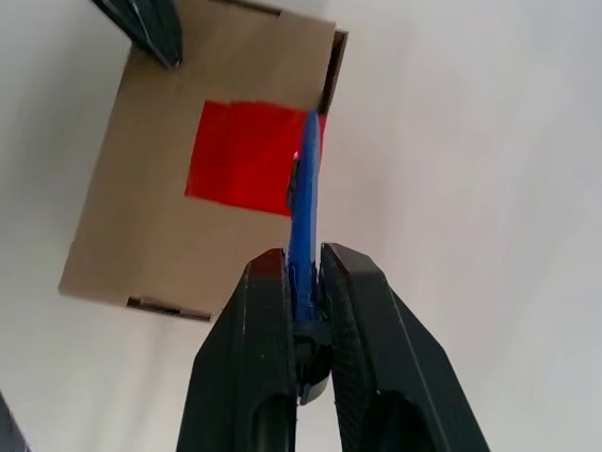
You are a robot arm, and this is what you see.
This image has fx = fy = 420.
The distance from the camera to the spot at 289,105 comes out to 0.192 m.
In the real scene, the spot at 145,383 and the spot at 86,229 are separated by 0.102 m, point to point.
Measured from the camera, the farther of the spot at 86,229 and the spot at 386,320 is the spot at 86,229.
